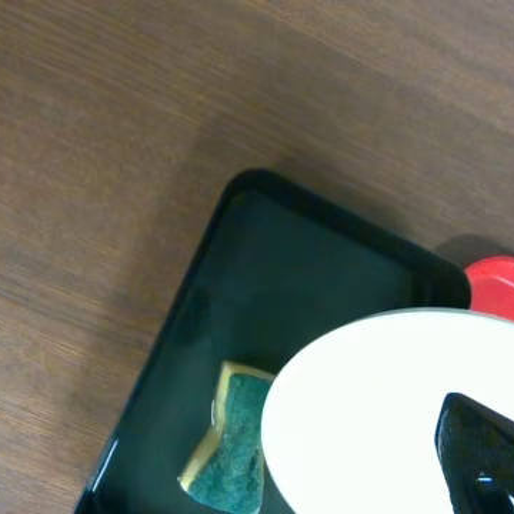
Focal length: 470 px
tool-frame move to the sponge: 6 mm to the right, 193 mm down, 142 mm forward
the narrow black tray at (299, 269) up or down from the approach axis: down
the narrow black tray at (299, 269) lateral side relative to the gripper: right
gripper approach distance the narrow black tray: 234 mm
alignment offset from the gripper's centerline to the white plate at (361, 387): 62 mm to the right, 59 mm down
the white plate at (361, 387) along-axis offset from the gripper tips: 76 mm
